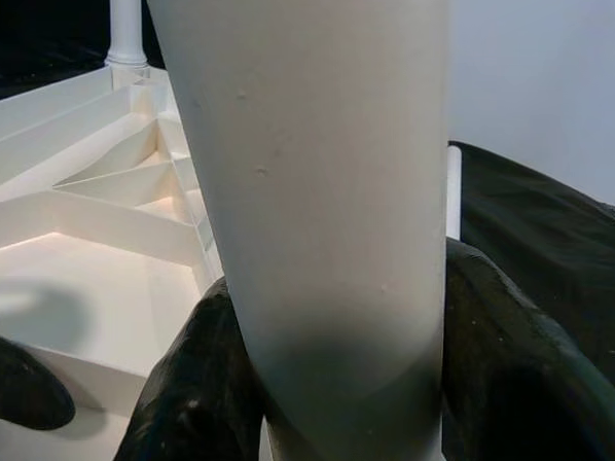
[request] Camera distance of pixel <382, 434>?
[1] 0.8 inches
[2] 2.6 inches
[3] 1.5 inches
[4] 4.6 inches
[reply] [2] 2.6 inches
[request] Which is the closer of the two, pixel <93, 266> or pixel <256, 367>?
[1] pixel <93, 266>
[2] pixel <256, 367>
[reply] [2] pixel <256, 367>
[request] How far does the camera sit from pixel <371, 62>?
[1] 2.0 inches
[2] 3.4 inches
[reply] [1] 2.0 inches
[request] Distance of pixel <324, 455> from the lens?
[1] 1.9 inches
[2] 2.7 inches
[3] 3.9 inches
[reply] [2] 2.7 inches
